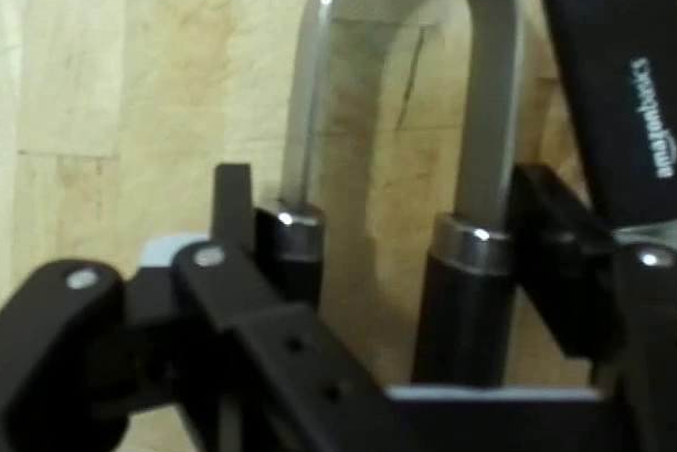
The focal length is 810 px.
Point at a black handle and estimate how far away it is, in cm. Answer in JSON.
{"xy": [467, 300], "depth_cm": 16.1}
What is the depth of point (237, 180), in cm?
15.4
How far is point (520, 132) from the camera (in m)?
0.181
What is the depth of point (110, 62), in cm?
18.2
